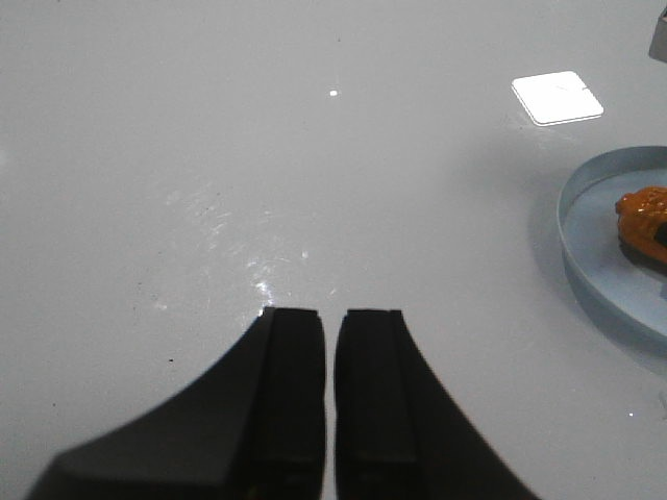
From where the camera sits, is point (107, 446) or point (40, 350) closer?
point (107, 446)

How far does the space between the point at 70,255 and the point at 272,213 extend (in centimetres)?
15.7

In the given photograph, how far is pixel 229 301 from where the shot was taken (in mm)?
364

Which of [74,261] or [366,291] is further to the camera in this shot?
[74,261]

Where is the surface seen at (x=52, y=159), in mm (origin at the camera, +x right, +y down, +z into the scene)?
(-256, -61, 468)

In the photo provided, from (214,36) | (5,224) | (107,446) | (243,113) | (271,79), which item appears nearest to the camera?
(107,446)

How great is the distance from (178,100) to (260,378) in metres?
0.480

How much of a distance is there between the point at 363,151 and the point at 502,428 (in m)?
0.253

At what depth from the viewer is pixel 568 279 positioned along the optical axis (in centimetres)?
36.5

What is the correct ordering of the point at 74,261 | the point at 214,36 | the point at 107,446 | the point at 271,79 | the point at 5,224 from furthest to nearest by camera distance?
the point at 214,36, the point at 271,79, the point at 5,224, the point at 74,261, the point at 107,446

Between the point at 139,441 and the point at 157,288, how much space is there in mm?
325

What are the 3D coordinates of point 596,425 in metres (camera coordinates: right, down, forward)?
(0.153, 0.116, 0.302)

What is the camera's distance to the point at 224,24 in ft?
1.997

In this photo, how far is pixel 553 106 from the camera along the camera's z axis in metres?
0.485

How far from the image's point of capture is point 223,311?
359mm

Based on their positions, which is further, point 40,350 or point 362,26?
point 362,26

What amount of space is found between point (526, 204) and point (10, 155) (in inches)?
18.01

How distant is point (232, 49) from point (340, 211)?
27.2 cm

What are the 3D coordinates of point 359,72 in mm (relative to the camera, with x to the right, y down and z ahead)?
(26, -161, 535)

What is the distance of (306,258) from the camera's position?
0.385 metres

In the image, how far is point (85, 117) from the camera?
506 mm

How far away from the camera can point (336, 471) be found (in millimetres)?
83

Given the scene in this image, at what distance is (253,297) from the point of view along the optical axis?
1.199 ft
